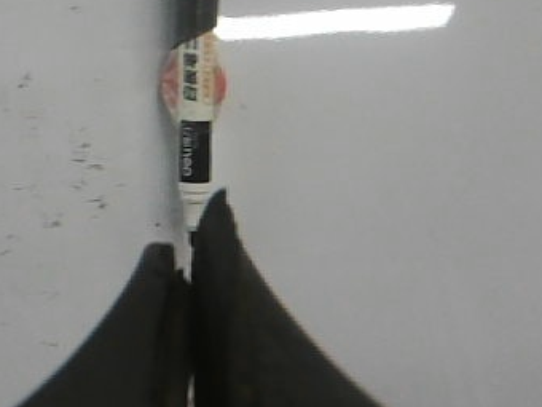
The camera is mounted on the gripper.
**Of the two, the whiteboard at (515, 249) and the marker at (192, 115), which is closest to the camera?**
The marker

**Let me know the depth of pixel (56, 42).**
Approximately 13.6 in

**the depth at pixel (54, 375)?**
Approximately 3.3 in

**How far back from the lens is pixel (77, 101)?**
Approximately 13.9 in

